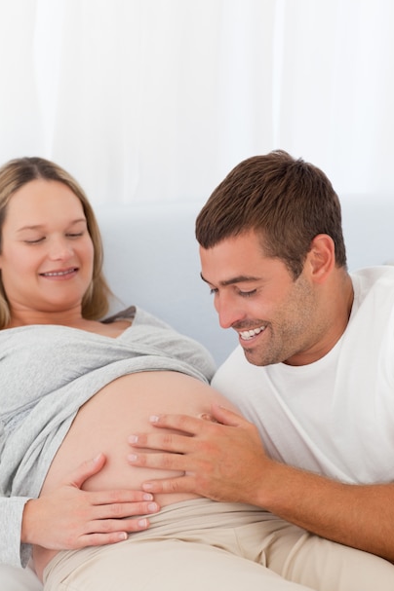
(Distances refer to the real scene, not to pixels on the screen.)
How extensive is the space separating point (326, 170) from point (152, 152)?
601 millimetres

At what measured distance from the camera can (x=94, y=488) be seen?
4.86ft

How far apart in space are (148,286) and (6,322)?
389 millimetres

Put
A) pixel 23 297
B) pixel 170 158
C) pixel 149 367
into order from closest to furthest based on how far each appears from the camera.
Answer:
1. pixel 149 367
2. pixel 23 297
3. pixel 170 158

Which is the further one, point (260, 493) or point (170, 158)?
point (170, 158)

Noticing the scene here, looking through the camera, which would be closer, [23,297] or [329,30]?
[23,297]

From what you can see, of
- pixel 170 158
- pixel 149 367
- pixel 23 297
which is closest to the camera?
pixel 149 367

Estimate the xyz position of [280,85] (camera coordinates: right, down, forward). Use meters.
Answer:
(0.27, -0.67, 2.64)

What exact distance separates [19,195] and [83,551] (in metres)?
0.94

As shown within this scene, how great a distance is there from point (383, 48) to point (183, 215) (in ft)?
3.11

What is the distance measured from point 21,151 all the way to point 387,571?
1.57 m

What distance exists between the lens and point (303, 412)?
5.20 ft

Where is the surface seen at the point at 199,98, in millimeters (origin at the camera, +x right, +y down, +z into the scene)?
(7, -600, 2516)

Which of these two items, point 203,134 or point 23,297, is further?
point 203,134

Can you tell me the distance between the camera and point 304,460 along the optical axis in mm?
1623

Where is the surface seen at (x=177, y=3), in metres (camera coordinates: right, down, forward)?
(-0.06, -0.86, 2.44)

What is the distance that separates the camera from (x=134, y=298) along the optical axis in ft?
7.22

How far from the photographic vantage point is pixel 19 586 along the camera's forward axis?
1436mm

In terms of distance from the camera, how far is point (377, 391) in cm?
149

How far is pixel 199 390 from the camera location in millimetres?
1620

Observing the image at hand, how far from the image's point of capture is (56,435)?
156cm

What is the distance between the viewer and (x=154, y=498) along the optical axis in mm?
1438

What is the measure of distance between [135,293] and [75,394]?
24.7 inches
